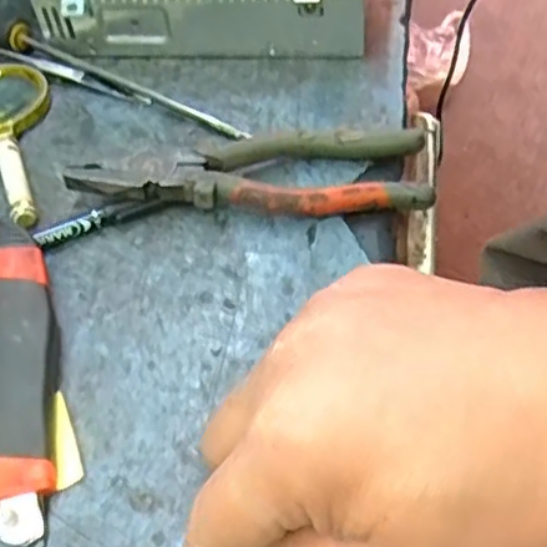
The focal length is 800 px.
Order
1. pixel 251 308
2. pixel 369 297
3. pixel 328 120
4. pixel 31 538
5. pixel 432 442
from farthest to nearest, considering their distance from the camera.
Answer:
pixel 328 120, pixel 251 308, pixel 31 538, pixel 369 297, pixel 432 442

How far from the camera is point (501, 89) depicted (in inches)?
67.68

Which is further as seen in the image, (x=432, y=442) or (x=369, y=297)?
(x=369, y=297)

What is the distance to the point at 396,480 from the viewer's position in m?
0.199

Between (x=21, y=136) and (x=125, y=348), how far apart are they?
0.180 metres

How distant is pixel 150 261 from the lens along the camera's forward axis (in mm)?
419

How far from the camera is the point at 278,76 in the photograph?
505 millimetres

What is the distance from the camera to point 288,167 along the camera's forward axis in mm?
452

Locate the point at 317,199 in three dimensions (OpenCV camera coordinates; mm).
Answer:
(23, -38, 414)

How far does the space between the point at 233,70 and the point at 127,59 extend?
76 mm

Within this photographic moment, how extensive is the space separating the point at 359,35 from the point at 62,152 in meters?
0.198

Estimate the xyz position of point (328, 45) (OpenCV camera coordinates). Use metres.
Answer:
(0.035, -0.146, 0.504)

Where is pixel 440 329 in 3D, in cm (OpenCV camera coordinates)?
(4.6, 1.5, 22.1)

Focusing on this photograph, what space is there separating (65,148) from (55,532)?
0.238m

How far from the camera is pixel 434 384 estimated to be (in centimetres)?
20.5

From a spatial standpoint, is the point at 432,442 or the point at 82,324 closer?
the point at 432,442

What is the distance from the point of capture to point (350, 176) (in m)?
0.445

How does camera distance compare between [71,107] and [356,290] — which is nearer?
[356,290]

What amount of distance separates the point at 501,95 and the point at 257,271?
1.440 m

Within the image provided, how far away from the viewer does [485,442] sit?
19.8cm

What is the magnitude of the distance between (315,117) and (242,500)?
0.304 m

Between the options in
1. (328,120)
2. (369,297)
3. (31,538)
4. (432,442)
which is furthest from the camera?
(328,120)

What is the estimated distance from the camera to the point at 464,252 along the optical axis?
1537 millimetres
